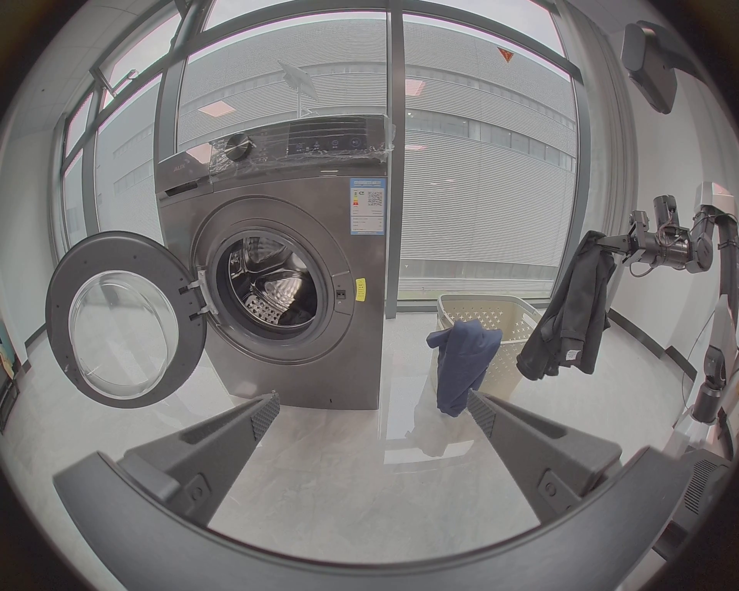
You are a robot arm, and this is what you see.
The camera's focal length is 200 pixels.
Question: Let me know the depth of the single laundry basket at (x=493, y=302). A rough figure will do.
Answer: 72 cm.

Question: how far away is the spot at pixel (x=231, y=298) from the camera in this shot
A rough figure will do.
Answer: 52 cm.

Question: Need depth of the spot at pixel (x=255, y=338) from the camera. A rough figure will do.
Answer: 51 cm.

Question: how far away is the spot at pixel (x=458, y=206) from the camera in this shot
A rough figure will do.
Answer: 109 cm.

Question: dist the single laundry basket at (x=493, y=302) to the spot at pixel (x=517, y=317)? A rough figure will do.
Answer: 13 cm.

